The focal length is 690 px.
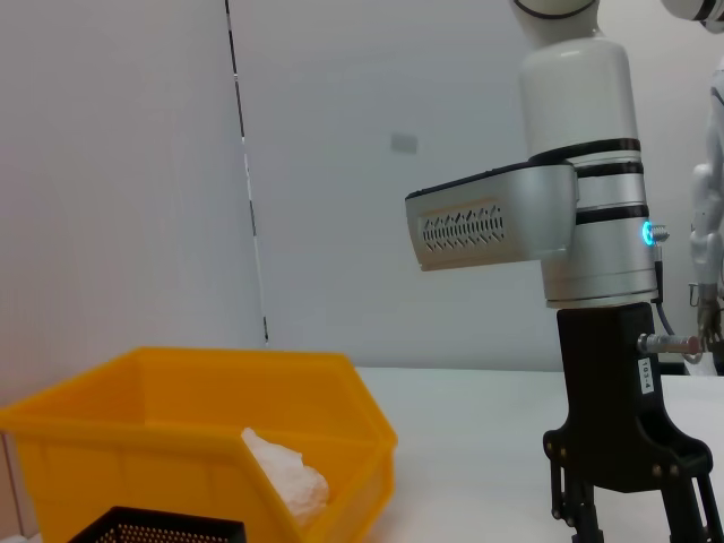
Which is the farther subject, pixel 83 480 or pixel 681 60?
pixel 681 60

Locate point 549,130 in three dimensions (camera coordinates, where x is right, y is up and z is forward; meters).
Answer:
(0.098, 0.072, 0.347)

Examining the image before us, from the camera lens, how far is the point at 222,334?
2.538ft

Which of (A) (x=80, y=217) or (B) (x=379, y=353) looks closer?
(A) (x=80, y=217)

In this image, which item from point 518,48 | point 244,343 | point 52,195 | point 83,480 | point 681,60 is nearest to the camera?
point 83,480

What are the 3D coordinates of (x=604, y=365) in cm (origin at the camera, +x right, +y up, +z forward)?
(12.3, -4.5, 34.0)

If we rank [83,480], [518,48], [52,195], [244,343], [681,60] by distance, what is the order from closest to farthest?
[83,480] < [52,195] < [518,48] < [244,343] < [681,60]

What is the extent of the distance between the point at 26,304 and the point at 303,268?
0.370 m

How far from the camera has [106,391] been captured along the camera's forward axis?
509 millimetres

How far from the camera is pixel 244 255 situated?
827 millimetres

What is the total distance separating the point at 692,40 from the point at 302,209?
1784 mm

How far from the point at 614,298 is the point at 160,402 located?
35.6 centimetres

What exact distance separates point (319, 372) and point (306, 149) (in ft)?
1.286

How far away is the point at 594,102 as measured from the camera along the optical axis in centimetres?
33.9

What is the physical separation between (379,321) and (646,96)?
67.60 inches

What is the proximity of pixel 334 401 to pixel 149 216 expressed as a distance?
29.0 cm

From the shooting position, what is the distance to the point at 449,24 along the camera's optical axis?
733 mm

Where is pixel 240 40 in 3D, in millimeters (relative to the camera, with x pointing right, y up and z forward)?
(-133, 274, 810)

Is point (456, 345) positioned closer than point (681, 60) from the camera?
Yes

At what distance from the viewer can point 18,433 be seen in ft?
1.396

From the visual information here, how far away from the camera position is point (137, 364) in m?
0.541

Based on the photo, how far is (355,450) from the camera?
47.4 cm

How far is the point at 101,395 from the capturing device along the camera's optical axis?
19.84 inches
